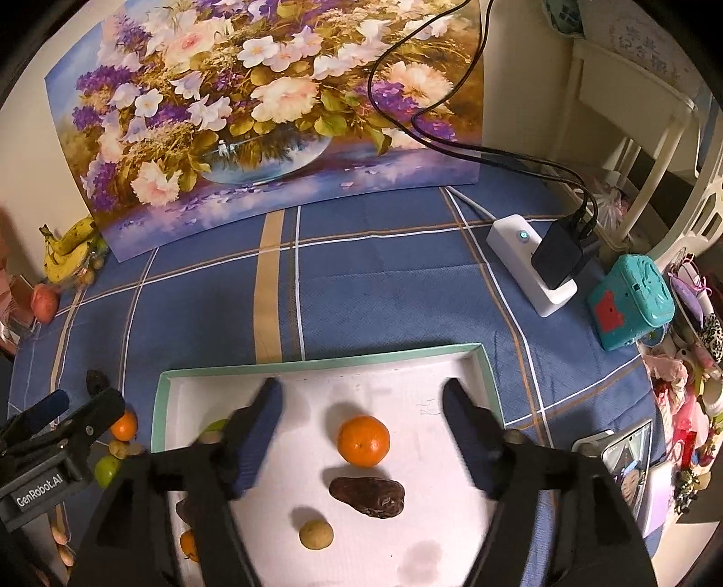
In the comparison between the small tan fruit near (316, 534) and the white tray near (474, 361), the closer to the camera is the small tan fruit.
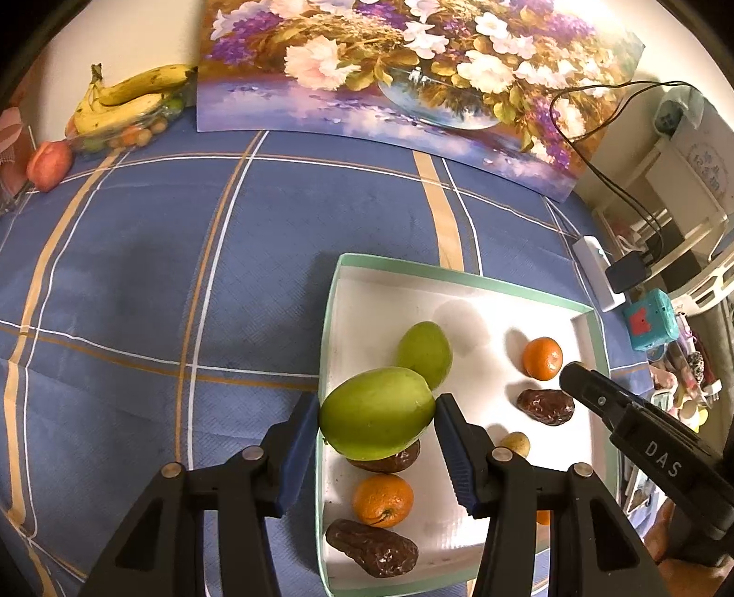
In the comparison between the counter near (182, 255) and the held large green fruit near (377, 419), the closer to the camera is the held large green fruit.
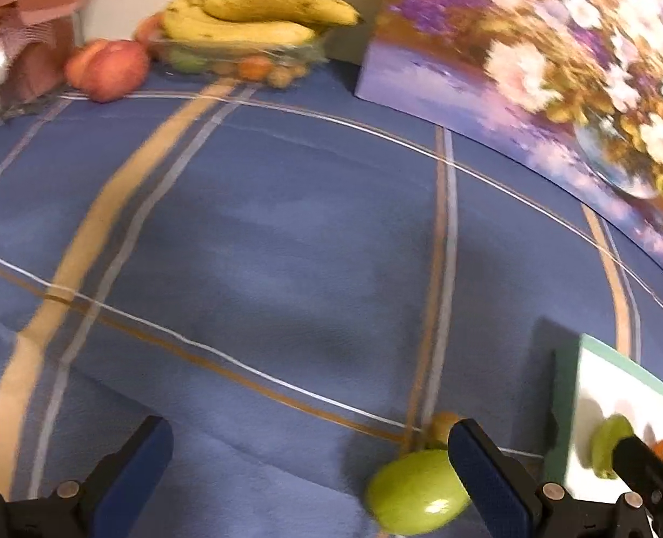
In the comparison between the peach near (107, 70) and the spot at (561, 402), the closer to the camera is the spot at (561, 402).
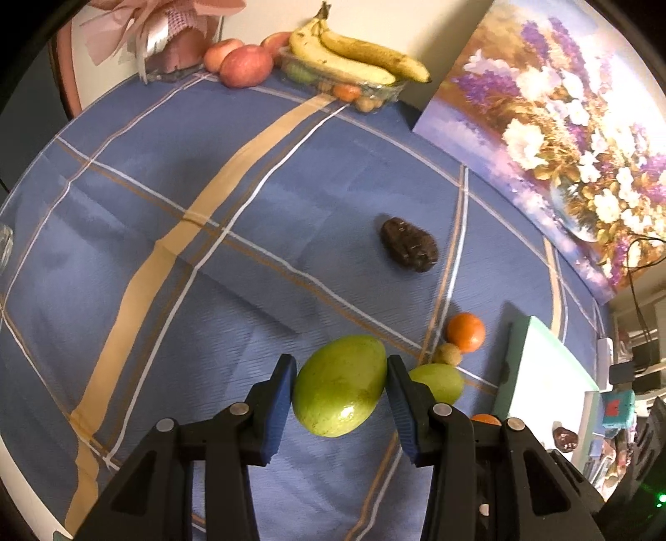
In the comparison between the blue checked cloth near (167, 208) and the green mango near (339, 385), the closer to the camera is the green mango.
